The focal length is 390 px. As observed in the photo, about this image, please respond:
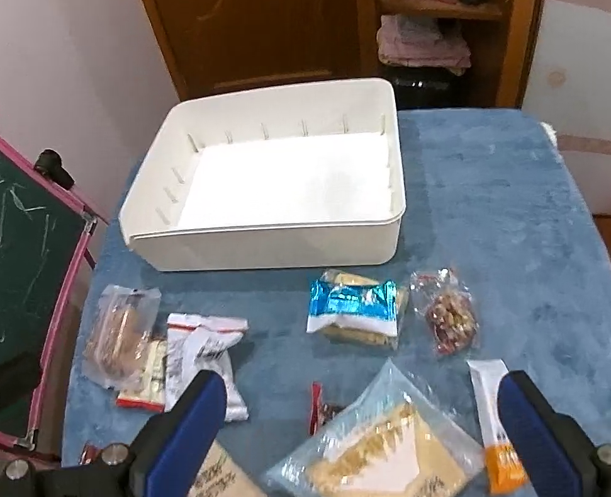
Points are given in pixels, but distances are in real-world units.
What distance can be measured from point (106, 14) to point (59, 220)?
89.2 cm

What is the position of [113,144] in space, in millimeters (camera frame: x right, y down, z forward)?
(-707, -377, 1245)

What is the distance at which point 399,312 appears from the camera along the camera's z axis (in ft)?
1.181

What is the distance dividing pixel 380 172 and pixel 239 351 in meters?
0.282

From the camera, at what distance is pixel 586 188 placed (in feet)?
3.408

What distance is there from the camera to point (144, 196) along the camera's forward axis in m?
0.454

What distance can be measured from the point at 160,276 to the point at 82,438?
225 millimetres

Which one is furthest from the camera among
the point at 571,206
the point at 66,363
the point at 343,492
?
the point at 66,363

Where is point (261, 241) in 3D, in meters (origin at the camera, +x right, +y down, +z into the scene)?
(-0.044, -0.007, 0.382)

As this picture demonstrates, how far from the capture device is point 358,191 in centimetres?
47.7

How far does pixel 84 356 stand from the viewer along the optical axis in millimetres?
374

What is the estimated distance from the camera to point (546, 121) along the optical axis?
871 mm

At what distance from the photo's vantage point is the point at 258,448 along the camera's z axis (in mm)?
324

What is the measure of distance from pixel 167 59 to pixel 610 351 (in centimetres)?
180.2

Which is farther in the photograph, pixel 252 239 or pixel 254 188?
pixel 254 188

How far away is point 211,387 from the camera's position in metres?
0.109

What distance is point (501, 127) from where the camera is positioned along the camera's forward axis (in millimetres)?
505

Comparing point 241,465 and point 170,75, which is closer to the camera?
point 241,465

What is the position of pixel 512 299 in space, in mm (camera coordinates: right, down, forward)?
(213, 52, 356)

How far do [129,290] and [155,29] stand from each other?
1.440m

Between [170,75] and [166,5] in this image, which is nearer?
[166,5]

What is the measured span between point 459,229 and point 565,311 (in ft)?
0.503

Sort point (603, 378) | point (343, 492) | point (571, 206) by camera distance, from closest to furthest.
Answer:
point (343, 492), point (603, 378), point (571, 206)
